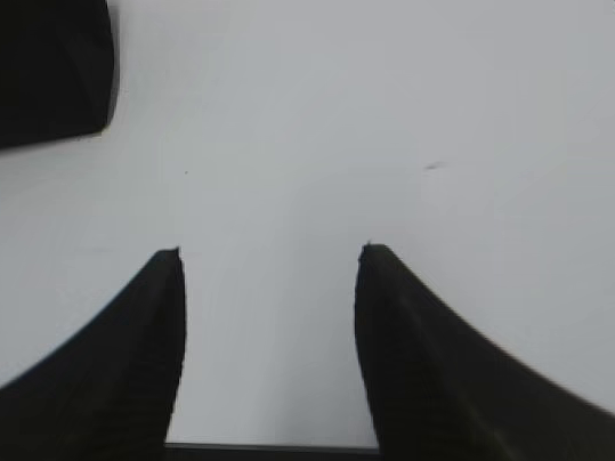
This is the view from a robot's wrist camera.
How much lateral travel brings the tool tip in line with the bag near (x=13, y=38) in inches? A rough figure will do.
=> 6 in to the left
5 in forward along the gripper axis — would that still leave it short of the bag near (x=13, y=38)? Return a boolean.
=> true
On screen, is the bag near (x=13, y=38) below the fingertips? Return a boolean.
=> false
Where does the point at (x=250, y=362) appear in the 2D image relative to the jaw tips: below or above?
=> below
